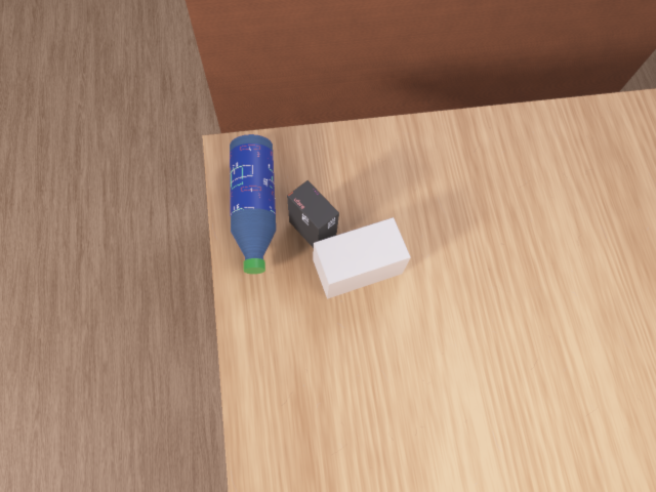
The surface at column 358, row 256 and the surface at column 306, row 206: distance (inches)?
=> 3.8
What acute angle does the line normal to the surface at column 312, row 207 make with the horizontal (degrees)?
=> 90
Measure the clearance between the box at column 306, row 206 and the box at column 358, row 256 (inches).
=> 0.3
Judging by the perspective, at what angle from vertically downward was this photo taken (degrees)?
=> 21
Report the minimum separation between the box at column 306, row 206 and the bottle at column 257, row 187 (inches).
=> 0.7
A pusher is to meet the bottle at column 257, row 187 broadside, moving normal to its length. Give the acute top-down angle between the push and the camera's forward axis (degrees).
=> 86
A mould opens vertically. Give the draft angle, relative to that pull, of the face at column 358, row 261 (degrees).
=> 90
